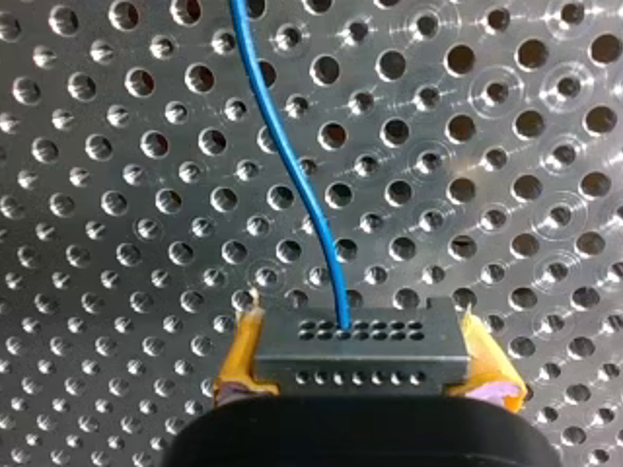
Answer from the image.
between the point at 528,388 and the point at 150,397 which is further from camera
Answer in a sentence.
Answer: The more distant is the point at 150,397.
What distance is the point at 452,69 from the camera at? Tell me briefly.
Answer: Looks like 7 inches.
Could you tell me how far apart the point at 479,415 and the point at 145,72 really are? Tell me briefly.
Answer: Roughly 6 inches in a straight line.
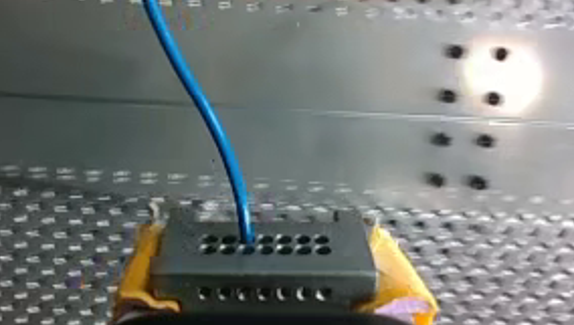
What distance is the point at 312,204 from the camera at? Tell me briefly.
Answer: Looks like 17 inches.
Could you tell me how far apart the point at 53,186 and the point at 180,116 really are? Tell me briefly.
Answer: Roughly 4 inches in a straight line.
